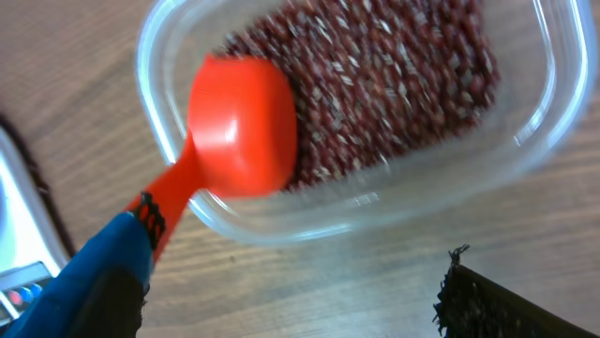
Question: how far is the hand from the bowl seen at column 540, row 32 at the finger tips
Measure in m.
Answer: 0.171 m

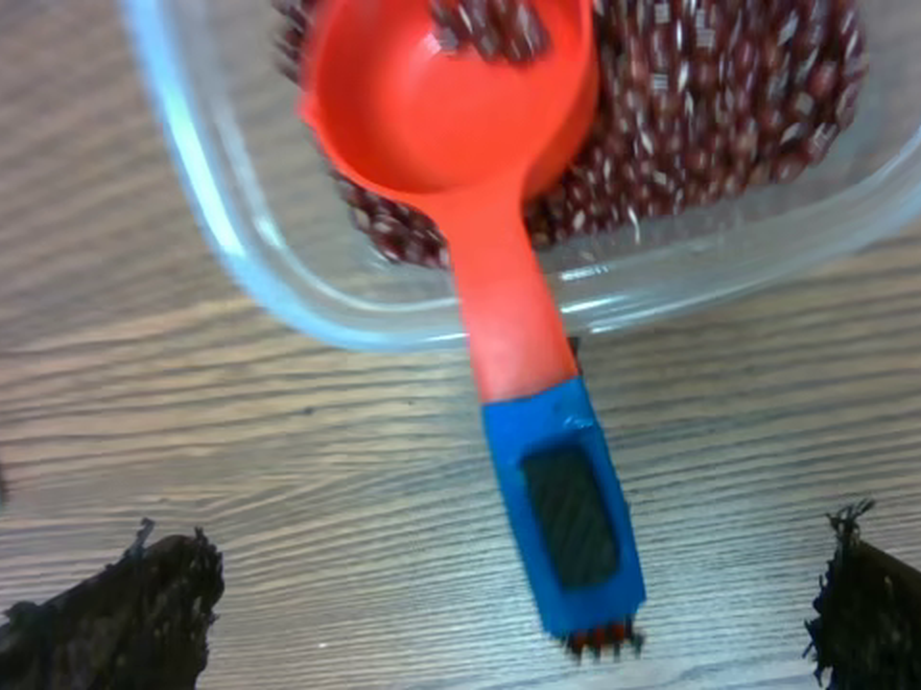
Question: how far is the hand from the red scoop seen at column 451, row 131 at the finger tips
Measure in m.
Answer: 0.109 m

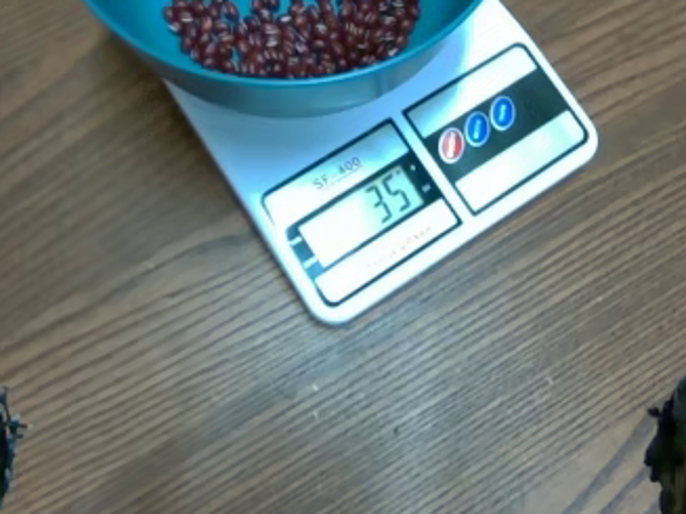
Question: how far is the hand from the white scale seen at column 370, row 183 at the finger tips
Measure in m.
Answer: 0.201 m

